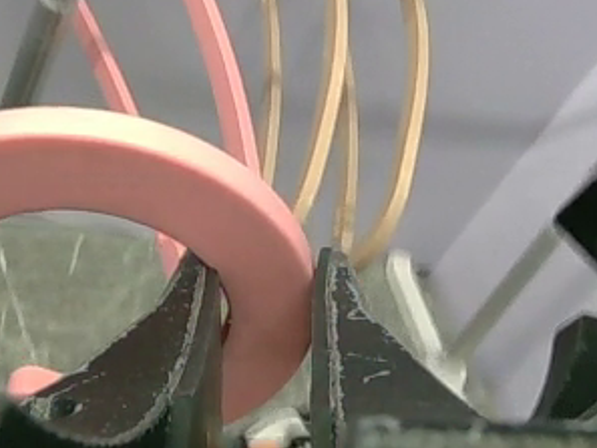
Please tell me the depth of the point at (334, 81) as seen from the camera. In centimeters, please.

Its depth is about 39.7cm.

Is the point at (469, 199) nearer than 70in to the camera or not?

Yep

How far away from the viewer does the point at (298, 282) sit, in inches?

Close to 5.1in.

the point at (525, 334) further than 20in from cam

Yep

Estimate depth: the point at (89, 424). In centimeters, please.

Depth: 7.1cm.

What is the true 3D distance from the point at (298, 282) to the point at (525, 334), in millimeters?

About 918mm.

